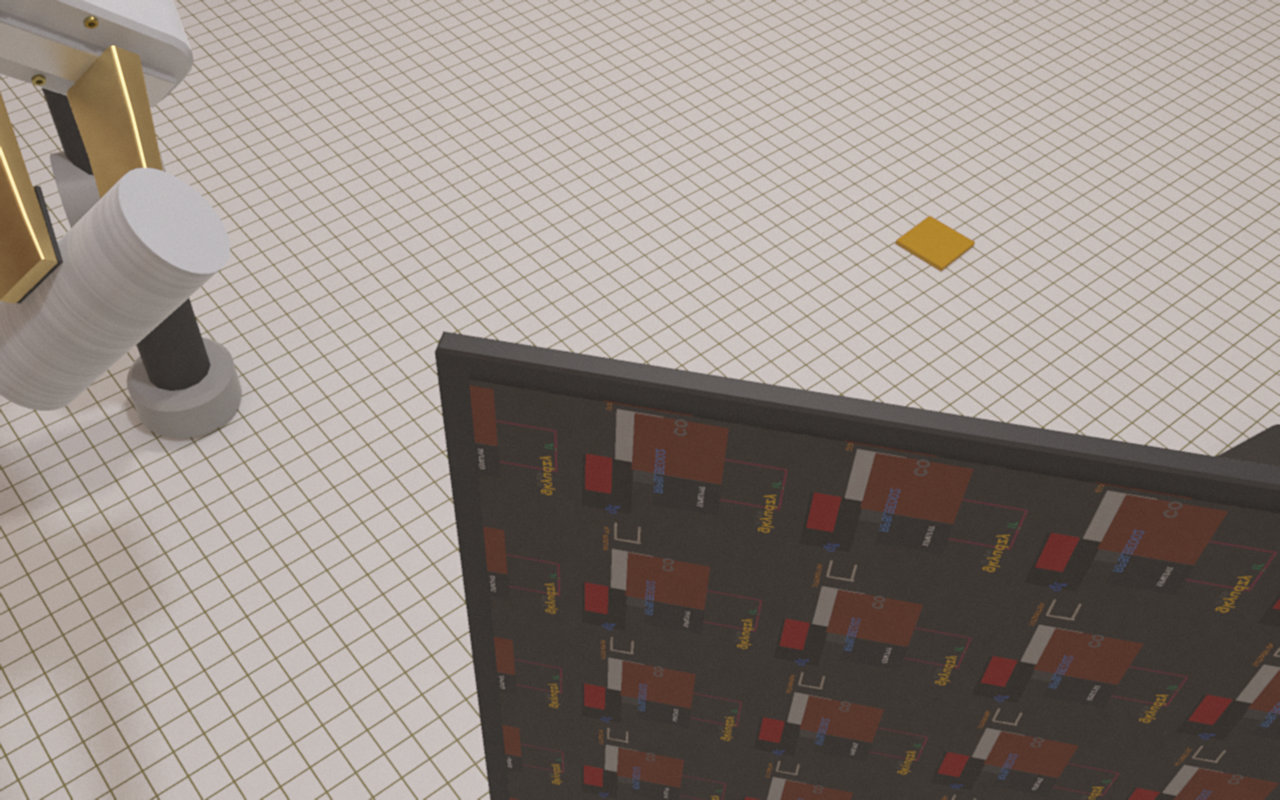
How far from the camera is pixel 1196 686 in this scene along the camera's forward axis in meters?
0.373

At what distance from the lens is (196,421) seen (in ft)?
2.733

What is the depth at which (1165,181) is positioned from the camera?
1075mm

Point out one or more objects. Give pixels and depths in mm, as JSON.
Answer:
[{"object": "tile", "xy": [935, 243], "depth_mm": 1002}]

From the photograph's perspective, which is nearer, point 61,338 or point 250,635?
point 61,338

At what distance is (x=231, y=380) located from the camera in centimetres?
84.3

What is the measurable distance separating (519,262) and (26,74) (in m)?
0.542

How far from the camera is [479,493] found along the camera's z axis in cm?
37.1

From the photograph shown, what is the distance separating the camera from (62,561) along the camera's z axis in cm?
77.6

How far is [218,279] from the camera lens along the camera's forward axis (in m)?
0.951

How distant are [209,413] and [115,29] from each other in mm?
425

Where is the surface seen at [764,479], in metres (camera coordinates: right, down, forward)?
(0.034, 0.022, 0.341)

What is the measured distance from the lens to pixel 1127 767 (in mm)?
414

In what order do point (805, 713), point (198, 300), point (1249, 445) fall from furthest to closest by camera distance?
1. point (198, 300)
2. point (1249, 445)
3. point (805, 713)

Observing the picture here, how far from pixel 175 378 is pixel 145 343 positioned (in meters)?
0.034

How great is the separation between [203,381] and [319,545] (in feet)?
0.470

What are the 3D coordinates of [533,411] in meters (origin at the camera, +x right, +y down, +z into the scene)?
(-0.029, 0.003, 0.338)

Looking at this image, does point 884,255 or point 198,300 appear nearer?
point 198,300
